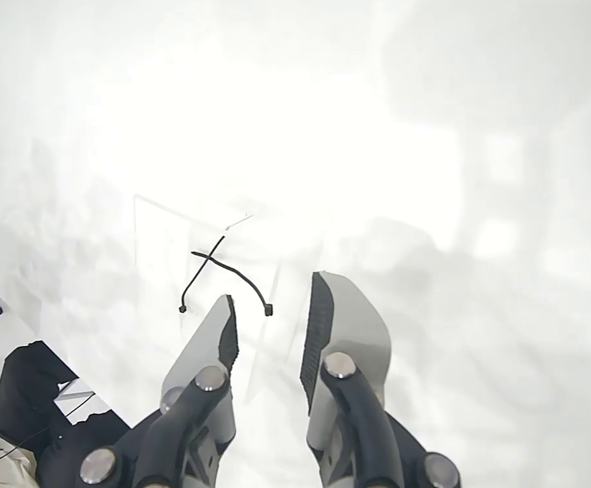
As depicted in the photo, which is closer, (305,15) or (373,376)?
(373,376)

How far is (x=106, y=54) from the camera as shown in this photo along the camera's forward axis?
20.7 cm

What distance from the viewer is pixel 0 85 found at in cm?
27.7

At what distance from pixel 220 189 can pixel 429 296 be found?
130mm

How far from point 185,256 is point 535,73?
0.680 ft

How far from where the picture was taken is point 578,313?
0.121 metres

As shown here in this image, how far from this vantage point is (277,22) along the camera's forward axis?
0.152 meters

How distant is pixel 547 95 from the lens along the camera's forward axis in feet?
0.371

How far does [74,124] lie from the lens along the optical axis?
23.9 centimetres

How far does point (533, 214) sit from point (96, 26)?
276mm

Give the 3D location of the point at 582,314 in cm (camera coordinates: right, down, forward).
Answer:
(11.5, 2.8, 12.0)

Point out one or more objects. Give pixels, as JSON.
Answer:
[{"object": "small clear tray", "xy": [167, 231]}]

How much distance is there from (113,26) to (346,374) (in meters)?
0.249

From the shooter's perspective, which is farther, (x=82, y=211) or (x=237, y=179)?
(x=82, y=211)

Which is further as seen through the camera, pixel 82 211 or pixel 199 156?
pixel 82 211

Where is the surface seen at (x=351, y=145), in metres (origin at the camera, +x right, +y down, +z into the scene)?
(0.025, -0.045, 0.149)

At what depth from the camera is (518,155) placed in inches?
4.77

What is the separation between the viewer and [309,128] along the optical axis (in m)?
0.157
